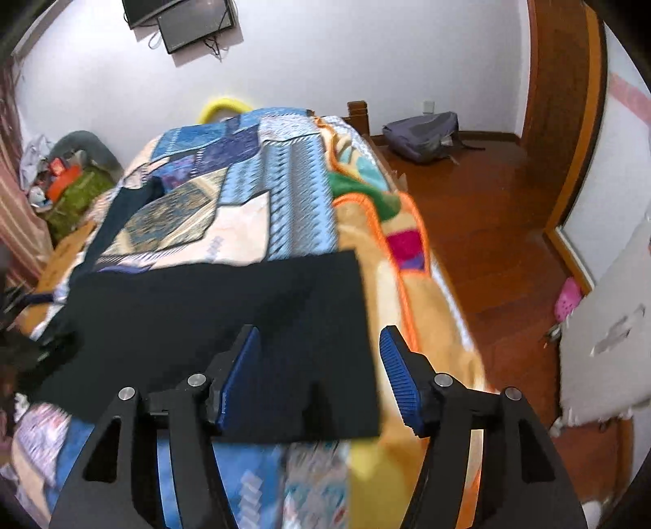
Prompt: Find the distance between the grey bag near 423,134 and the camera. Give it in centimeters. Roughly is fine. Digits only.
Response: 116

Prompt: When you look at this picture and think about how far things are from the camera, which would you say is nearer, pixel 531,221 or pixel 197,109?
Response: pixel 531,221

Prompt: what is distance of pixel 141,274 to the camera
Give it in centimeters. Roughly is fine. Digits only.
Response: 27

Prompt: I need to know which of pixel 387,313 and pixel 203,93 is farther from the camera.
Response: pixel 203,93

Prompt: Order pixel 210,175 and the wooden floor near 488,228 by distance to the camera: which is closest?
Response: pixel 210,175

